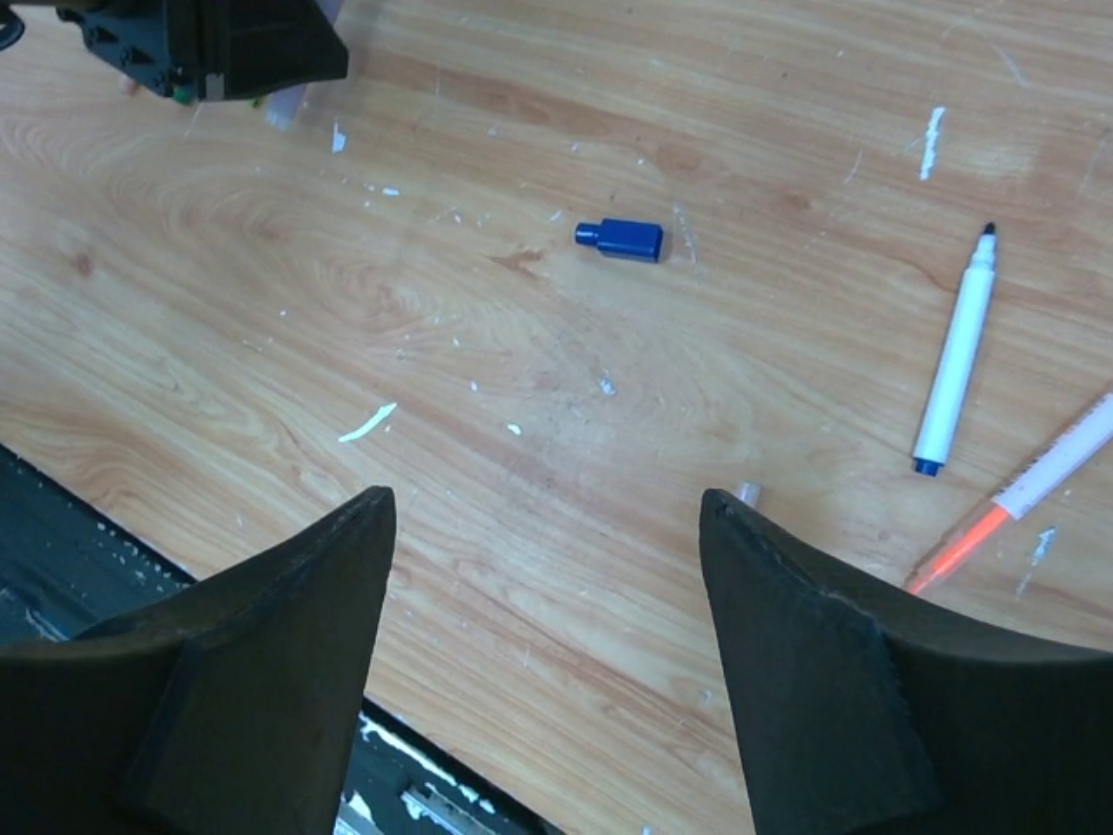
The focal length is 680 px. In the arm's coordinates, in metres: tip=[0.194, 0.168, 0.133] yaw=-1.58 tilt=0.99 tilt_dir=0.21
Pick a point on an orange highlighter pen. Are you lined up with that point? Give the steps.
Orange highlighter pen: pixel (1087, 435)
Where the gripper would land if lowered straight down: (633, 488)
Gap right in the picture ≈ 0.147 m
Gap up in the picture ≈ 0.017 m
Picture right, in the arm's axes = (cos(yaw), sin(yaw)) = (cos(-1.58), sin(-1.58)) = (-0.009, -1.000)
Picture up, in the arm's axes = (-sin(yaw), cos(yaw)) = (1.000, -0.009)
Move = gap right × picture right + gap up × picture up = 0.147 × (-0.009, -1.000) + 0.017 × (1.000, -0.009) = (0.016, -0.147) m
Target = tip + move = (0.194, 0.168) + (0.016, -0.147) = (0.210, 0.021) m
Distance to move = √(0.016² + (-0.147)²) = 0.148 m
Lined up (within 0.02 m)? 0.148 ≥ 0.02, so no
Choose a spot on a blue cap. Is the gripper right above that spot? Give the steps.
Blue cap: pixel (619, 239)
Where the gripper would land if lowered straight down: (633, 488)
Gap right in the picture ≈ -0.002 m
Gap up in the picture ≈ 0.096 m
Picture right, in the arm's axes = (cos(yaw), sin(yaw)) = (cos(-1.58), sin(-1.58)) = (-0.009, -1.000)
Picture up, in the arm's axes = (-sin(yaw), cos(yaw)) = (1.000, -0.009)
Move = gap right × picture right + gap up × picture up = -0.002 × (-0.009, -1.000) + 0.096 × (1.000, -0.009) = (0.096, 0.001) m
Target = tip + move = (0.194, 0.168) + (0.096, 0.001) = (0.290, 0.169) m
Distance to move = √(0.096² + 0.001²) = 0.096 m
Lined up (within 0.02 m)? 0.096 ≥ 0.02, so no
